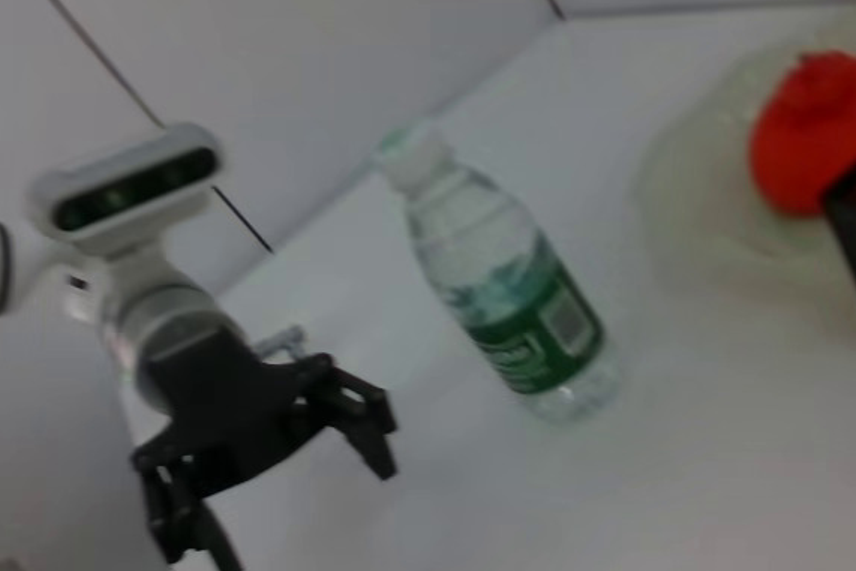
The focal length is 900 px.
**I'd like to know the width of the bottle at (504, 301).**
about 2.4 inches

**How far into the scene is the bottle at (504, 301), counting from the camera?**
about 17.1 inches

